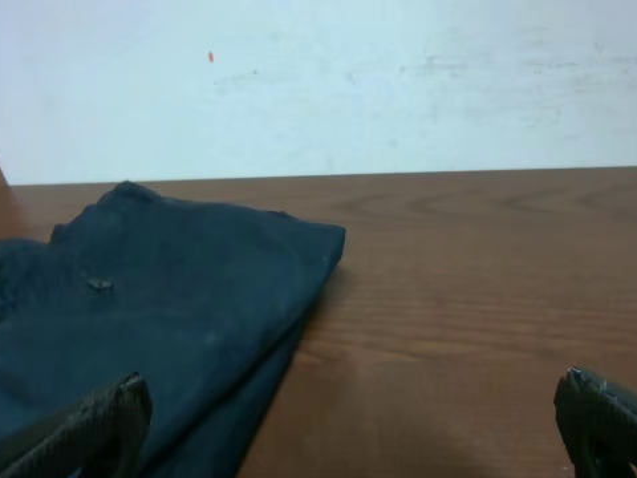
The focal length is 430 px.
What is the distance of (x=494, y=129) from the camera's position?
55.3 centimetres

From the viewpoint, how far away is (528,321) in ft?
1.096

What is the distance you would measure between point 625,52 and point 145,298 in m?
0.586

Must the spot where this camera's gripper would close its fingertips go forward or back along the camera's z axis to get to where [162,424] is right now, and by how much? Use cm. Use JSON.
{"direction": "forward", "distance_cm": 13.3}

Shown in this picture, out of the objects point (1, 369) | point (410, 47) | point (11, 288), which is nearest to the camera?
point (1, 369)

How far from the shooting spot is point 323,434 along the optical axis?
27.1 cm

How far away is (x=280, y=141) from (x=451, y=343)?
0.382m

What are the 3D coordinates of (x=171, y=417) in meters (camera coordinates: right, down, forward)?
(-0.076, 0.093, 0.231)

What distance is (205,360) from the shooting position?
249 mm

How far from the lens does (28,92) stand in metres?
0.617

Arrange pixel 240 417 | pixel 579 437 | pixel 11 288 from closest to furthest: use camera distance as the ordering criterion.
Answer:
pixel 579 437, pixel 240 417, pixel 11 288

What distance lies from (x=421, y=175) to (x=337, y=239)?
0.300 metres

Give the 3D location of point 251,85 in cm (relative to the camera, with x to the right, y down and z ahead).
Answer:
(-8.6, -19.9, 56.8)

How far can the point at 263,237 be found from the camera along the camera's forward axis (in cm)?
32.8

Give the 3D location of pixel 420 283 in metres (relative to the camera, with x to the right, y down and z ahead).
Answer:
(0.094, 0.041, 0.389)

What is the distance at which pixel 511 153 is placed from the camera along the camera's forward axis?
22.25 inches

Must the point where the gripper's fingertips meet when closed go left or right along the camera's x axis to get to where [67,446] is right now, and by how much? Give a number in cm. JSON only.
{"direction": "left", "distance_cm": 4.8}

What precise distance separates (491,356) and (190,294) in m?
0.219

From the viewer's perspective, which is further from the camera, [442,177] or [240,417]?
[442,177]

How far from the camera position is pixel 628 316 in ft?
1.070

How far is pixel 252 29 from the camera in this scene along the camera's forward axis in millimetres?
535

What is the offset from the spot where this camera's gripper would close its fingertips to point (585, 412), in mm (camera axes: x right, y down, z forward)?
(45, 0, -16)

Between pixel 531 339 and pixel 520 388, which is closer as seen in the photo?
pixel 520 388

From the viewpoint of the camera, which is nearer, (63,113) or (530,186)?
(530,186)

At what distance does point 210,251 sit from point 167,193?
1.032 ft

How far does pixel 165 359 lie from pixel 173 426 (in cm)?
3.6

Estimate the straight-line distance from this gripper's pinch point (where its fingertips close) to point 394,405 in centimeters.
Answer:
20.8
